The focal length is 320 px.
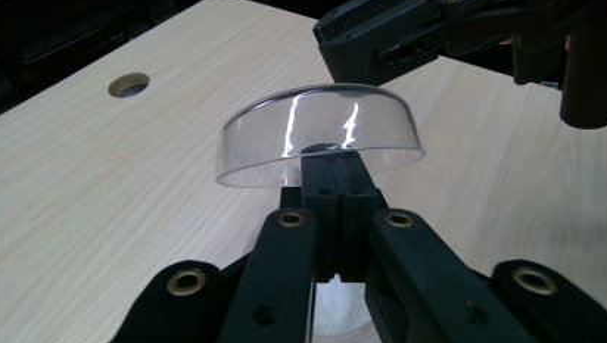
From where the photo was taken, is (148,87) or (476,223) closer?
(476,223)

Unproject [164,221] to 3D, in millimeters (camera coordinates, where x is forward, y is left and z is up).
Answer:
(272, 118, -43)

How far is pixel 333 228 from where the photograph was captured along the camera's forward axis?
8.3 centimetres

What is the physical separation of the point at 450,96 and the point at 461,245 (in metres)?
0.186

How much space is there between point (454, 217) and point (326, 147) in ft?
0.688

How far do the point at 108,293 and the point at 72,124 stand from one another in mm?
216

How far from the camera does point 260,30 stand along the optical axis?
464 millimetres

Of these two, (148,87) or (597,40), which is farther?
(148,87)

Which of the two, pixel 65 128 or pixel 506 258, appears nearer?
pixel 506 258

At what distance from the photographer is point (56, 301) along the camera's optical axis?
0.234m

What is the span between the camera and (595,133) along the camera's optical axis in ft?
1.050

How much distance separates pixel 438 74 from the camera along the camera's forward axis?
1.265ft

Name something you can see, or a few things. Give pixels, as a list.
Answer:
- clear lid (321, 133)

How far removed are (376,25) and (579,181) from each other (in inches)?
11.02

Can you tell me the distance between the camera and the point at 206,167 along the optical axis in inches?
12.12

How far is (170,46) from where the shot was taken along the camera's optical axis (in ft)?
1.464

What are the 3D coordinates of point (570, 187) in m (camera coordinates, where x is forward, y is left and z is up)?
(0.281, -0.238, -0.014)

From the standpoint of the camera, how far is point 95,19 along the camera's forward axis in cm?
96.3
